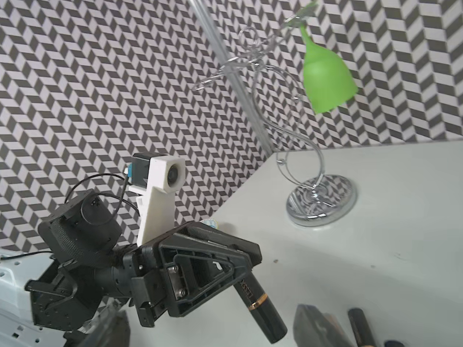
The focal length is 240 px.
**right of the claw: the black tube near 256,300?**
Yes

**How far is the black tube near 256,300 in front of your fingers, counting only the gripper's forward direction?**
0.072 m

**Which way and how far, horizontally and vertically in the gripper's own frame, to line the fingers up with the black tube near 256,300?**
0.046 m right and 0.081 m down

